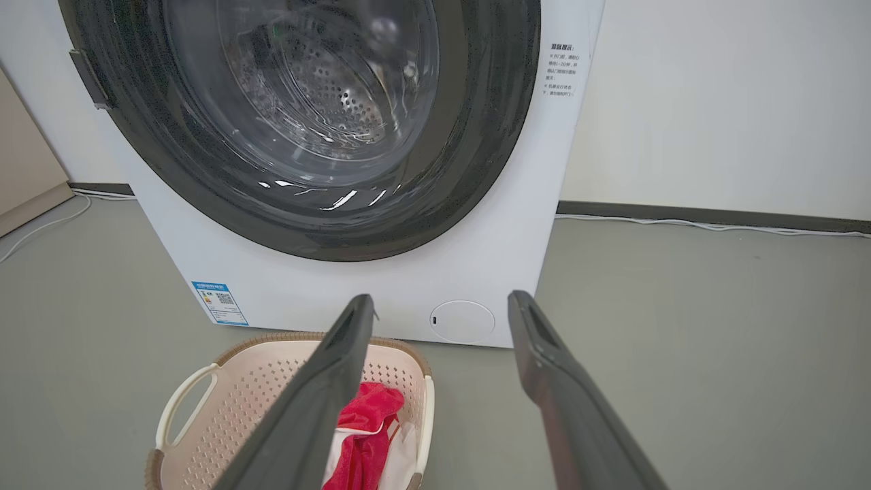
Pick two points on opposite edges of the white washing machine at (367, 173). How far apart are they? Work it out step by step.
True span ≈ 61.7 cm
Edges: (124, 173), (563, 173)
Span in the image = 563 - 124 = 439 px
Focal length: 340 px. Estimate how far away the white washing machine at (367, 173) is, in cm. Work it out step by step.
Depth = focal length · true span / span in the image = 340 · 61.7 / 439 = 47.8 cm
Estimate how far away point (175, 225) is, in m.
0.528
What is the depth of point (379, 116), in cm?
43.6
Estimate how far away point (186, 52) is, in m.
0.387
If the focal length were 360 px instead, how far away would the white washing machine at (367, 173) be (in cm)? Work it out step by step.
Depth = focal length · true span / span in the image = 360 · 61.7 / 439 = 50.6 cm
